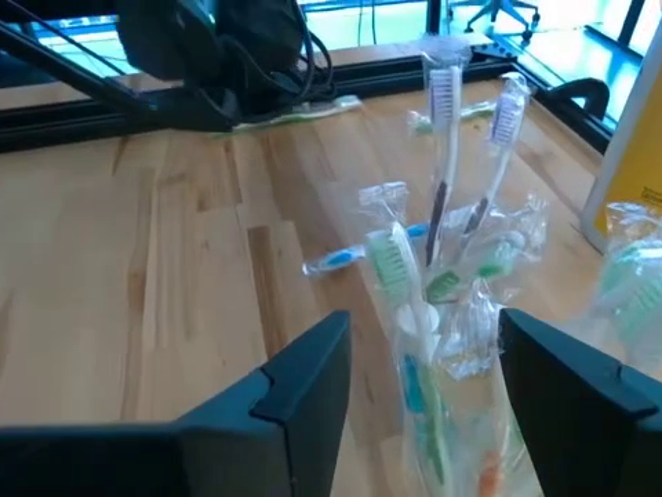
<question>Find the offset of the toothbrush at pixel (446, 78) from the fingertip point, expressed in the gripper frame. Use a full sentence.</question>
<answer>The end effector reaches the toothbrush at pixel (446, 78) with its fingertips after moving 1.9 centimetres right, 5.7 centimetres up and 16.1 centimetres forward.</answer>
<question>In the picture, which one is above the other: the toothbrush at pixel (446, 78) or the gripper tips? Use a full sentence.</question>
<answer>In the picture, the toothbrush at pixel (446, 78) is above the gripper tips.</answer>
